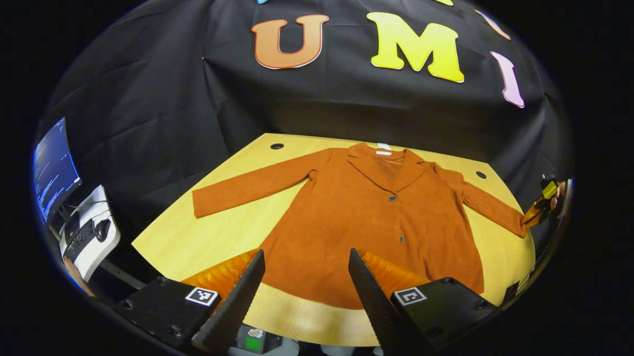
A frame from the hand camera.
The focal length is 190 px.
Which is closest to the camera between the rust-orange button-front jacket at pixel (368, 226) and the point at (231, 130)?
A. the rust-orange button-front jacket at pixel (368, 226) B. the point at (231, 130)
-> A.
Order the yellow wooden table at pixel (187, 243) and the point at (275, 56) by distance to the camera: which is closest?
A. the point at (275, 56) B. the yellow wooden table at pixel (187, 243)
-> B.
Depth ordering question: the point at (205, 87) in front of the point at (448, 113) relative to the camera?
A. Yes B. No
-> B.
